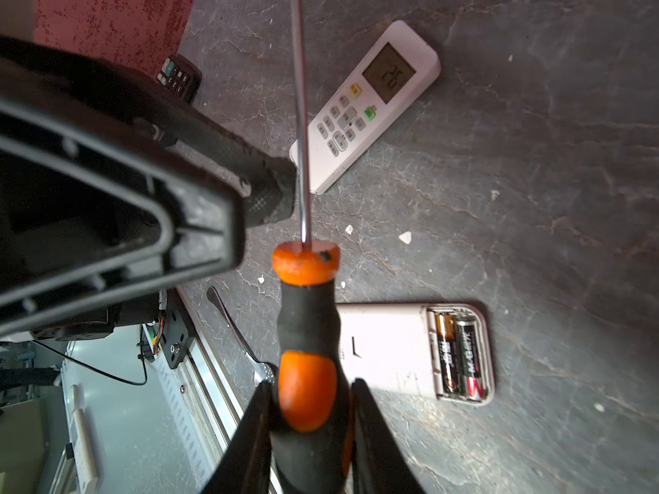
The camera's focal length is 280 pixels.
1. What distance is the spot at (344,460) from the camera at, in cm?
approx. 6.8 cm
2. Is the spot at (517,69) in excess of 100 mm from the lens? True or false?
true
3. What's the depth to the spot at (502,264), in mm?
approx. 176 mm
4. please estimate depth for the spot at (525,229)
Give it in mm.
approx. 171 mm
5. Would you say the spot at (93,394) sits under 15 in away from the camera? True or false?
false
